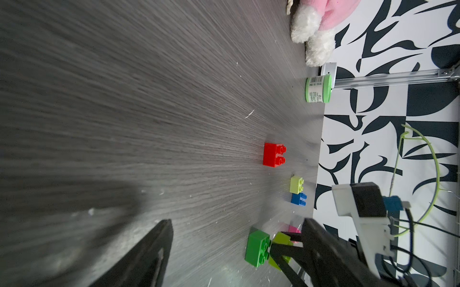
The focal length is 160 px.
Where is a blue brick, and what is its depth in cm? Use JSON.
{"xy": [298, 198], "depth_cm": 38.2}
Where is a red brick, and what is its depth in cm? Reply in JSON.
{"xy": [274, 155], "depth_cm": 23.1}
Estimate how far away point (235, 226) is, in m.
0.191
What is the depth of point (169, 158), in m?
0.113
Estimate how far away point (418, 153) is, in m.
0.613
